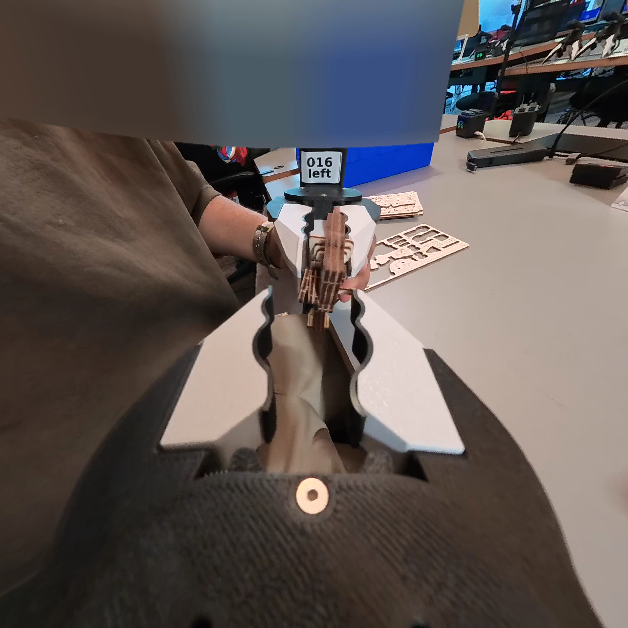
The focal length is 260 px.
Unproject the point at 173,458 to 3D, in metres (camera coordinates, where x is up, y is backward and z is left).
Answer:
(-0.033, -0.060, 0.032)

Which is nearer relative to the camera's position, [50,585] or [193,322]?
[50,585]

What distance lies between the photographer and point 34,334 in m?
0.12

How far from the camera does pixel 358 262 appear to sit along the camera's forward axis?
0.15 meters

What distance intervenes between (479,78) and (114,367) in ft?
9.68

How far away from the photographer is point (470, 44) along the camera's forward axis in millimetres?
2382

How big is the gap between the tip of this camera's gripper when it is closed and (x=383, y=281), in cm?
19.9

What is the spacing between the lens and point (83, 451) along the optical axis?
13.5 centimetres

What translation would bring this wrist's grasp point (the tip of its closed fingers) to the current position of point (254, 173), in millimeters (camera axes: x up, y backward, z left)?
(510, -831, 220)

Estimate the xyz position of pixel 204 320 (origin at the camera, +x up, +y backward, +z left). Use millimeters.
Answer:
(-7, -273, 113)

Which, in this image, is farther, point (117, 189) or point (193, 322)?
point (193, 322)

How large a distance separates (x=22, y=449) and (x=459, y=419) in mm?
173

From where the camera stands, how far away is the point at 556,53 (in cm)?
155.1

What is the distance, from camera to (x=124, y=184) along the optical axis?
20.7 cm

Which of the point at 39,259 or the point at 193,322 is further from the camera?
the point at 193,322

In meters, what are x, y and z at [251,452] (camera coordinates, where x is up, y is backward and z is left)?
(-0.032, -0.060, 0.014)

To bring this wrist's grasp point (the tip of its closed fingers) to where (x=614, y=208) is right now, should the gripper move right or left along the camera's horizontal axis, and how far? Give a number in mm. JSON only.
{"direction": "right", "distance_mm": 408}

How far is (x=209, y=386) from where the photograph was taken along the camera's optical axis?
77 millimetres

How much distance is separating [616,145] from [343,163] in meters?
0.63

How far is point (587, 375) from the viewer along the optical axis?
0.20 metres

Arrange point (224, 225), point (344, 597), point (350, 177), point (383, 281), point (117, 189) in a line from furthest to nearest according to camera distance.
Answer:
point (350, 177) → point (224, 225) → point (383, 281) → point (117, 189) → point (344, 597)

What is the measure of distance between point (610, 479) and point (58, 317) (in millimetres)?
324

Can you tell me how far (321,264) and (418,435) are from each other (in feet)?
0.31

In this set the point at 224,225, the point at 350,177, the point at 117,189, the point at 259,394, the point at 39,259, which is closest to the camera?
the point at 259,394

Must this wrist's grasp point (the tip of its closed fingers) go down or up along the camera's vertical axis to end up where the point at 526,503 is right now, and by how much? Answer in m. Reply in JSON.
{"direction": "down", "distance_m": 0.052}

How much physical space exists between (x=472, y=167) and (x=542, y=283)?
37.8cm

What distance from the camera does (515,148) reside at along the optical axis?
21.50 inches
